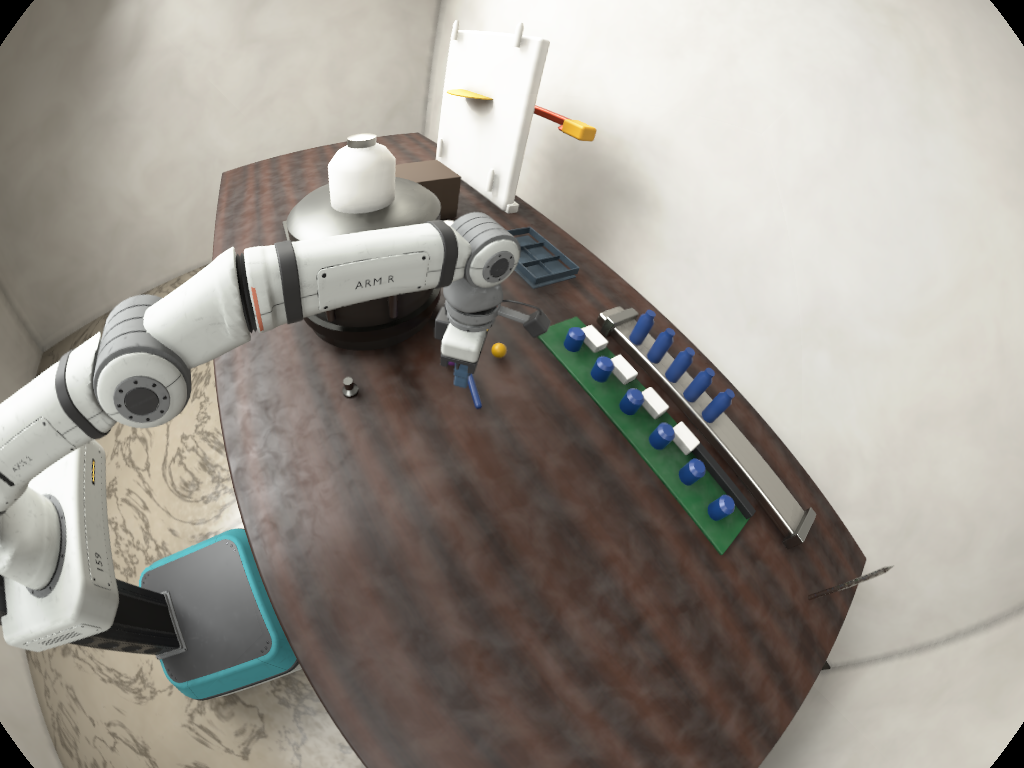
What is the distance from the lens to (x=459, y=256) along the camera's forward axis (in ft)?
1.141

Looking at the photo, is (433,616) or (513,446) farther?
(513,446)

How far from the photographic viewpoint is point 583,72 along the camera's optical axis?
1010mm

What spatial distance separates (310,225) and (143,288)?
7.837ft

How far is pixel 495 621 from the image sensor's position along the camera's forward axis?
410 mm

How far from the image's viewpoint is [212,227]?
1631 millimetres

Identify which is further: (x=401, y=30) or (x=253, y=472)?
(x=401, y=30)

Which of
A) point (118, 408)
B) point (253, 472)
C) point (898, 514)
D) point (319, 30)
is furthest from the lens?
point (319, 30)

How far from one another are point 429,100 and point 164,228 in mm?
1874

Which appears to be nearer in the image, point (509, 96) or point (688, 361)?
point (688, 361)

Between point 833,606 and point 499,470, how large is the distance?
2.483 feet

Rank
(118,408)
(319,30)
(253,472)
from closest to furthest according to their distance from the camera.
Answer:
(118,408)
(253,472)
(319,30)

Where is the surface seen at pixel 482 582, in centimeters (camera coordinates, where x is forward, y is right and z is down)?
(44.0, -3.9, 26.2)

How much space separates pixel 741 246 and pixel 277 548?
1268 millimetres

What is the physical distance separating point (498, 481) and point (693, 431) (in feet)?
1.315

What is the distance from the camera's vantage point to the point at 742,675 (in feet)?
1.235

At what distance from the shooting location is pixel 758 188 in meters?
0.761

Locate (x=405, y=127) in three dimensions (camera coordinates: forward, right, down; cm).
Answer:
(196.8, -70.4, -169.6)

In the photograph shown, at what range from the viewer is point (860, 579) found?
0.358m

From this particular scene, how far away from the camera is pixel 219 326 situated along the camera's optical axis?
230 millimetres

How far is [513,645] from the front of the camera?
39.3cm

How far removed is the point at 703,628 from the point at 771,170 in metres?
1.067

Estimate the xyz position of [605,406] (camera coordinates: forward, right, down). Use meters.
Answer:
(0.650, 0.168, 0.040)
